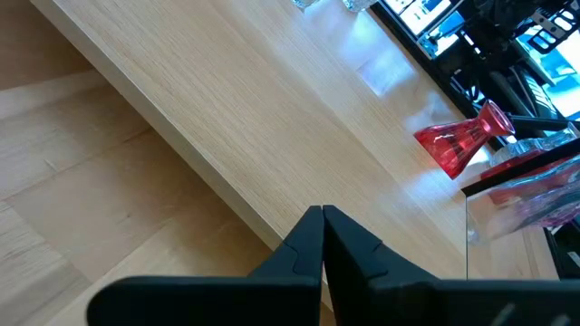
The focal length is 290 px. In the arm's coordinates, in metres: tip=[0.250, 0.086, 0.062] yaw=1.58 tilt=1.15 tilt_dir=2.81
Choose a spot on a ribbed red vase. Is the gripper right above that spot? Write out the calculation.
Ribbed red vase: pixel (451, 141)
Going straight down, the gripper lands at: (234, 271)
Gap right in the picture ≈ 0.208 m
Gap up in the picture ≈ 0.165 m
Picture right, in the arm's axes = (cos(yaw), sin(yaw)) = (cos(1.58), sin(1.58)) = (-0.009, 1.000)
Picture up, in the arm's axes = (-sin(yaw), cos(yaw)) = (-1.000, -0.009)
Move = gap right · picture right + gap up · picture up = 0.208 · (-0.009, 1.000) + 0.165 · (-1.000, -0.009) = (-0.167, 0.207) m
New position = tip + move = (0.250, 0.086) + (-0.167, 0.207) = (0.083, 0.293) m
Length of the move = √((-0.167)² + 0.207²) = 0.266 m
Lined up (within 0.02 m)? 0.266 ≥ 0.02, so no
